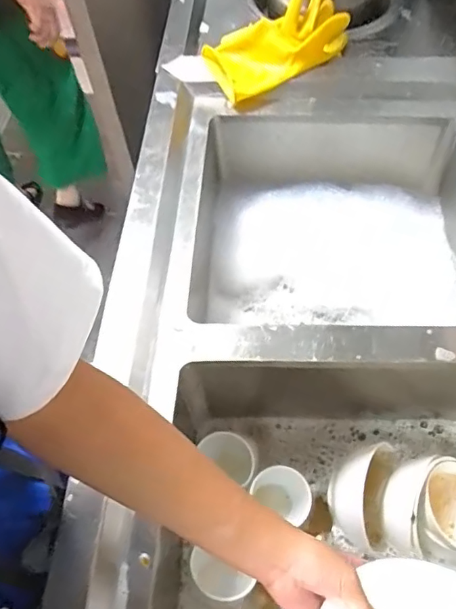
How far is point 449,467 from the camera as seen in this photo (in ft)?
2.021

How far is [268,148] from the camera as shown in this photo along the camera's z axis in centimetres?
91.6

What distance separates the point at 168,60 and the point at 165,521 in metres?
0.757

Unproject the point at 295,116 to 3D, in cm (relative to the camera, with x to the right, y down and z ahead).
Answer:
(11.3, -29.2, 83.0)

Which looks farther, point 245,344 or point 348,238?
point 348,238

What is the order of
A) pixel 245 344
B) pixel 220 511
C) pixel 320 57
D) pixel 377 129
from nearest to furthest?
pixel 220 511 → pixel 245 344 → pixel 377 129 → pixel 320 57

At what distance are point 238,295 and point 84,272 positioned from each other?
468mm

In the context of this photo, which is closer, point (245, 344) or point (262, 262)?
point (245, 344)

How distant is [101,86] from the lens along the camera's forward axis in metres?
1.522

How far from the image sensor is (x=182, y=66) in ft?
3.001

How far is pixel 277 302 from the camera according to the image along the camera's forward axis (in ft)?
2.647

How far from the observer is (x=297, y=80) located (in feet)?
2.759

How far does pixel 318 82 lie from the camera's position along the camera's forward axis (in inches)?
32.93

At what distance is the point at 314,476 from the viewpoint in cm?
65.4

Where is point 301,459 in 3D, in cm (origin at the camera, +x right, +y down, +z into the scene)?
(10.3, 21.7, 67.2)

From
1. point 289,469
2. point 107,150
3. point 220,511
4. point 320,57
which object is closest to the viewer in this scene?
point 220,511

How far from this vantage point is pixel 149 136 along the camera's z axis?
0.784m

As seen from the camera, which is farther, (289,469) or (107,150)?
(107,150)

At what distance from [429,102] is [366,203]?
17.7 centimetres

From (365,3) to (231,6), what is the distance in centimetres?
26.6

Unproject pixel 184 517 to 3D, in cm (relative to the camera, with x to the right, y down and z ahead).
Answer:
(-3.2, 16.4, 37.5)

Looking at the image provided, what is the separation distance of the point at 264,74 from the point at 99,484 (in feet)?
2.242

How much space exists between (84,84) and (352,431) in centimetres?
129.4
